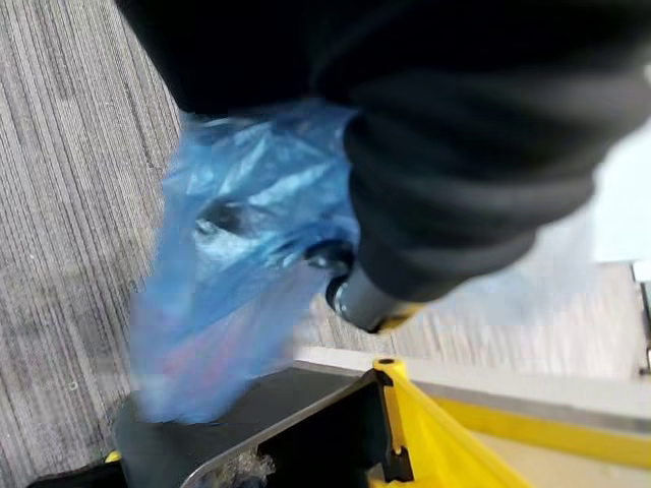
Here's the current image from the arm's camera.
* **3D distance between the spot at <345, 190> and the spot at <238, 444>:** 24.4cm
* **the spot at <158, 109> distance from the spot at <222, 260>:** 61.2cm
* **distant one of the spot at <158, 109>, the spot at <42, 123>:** the spot at <158, 109>
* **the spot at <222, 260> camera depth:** 9.7cm
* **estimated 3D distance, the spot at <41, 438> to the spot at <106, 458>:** 9.3cm
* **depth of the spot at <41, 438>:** 44.2cm
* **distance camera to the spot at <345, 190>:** 11.0cm
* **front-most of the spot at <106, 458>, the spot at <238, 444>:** the spot at <238, 444>
